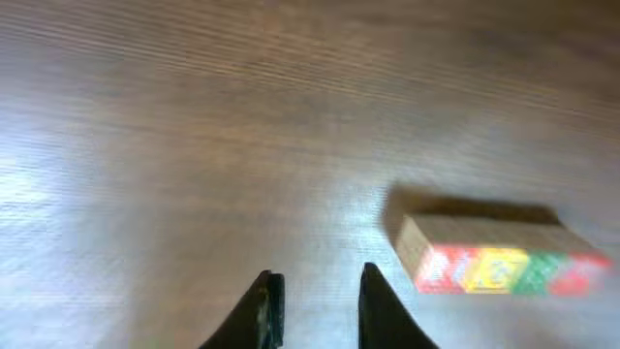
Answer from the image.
jaw tips to the yellow block forward along the approach axis ... 59 mm.
TCP lateral offset to the yellow block ... Right by 101 mm.
